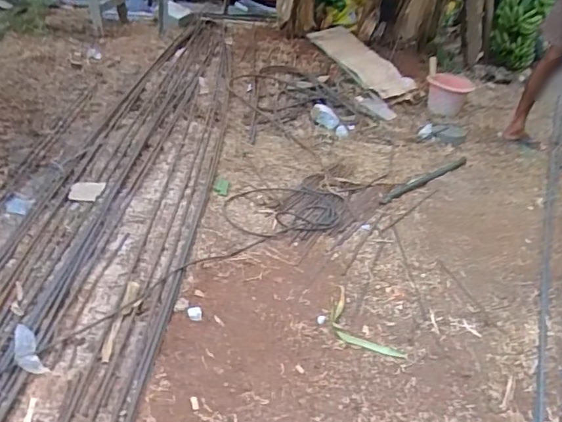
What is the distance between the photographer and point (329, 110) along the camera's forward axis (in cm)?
227.7

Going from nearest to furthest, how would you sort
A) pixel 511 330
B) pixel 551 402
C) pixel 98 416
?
1. pixel 98 416
2. pixel 551 402
3. pixel 511 330

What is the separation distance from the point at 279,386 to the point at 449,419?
0.376 m

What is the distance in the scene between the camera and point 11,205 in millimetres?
1590

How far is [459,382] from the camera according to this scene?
3.788ft

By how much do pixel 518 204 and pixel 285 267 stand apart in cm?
96.1

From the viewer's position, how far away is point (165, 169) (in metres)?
1.828

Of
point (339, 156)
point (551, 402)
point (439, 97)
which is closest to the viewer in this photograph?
point (551, 402)

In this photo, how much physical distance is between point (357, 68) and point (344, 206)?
1.013 m

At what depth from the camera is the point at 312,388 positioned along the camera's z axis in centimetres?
110.0

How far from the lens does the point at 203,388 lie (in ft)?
3.522

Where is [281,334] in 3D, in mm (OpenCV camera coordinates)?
(1, 311, 1240)

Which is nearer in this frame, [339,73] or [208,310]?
[208,310]

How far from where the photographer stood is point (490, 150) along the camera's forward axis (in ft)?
7.277

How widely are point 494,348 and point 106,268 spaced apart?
3.419ft

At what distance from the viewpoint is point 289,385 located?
43.48 inches

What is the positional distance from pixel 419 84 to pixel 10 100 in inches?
78.86

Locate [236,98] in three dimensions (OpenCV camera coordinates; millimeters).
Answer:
(-221, -562, 2458)

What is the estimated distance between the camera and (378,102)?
7.711 feet

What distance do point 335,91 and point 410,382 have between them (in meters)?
1.567

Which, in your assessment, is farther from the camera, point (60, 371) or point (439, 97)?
point (439, 97)

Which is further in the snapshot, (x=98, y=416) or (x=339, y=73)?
(x=339, y=73)

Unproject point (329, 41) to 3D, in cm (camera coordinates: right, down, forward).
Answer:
(24.2, -83.9, 243.5)
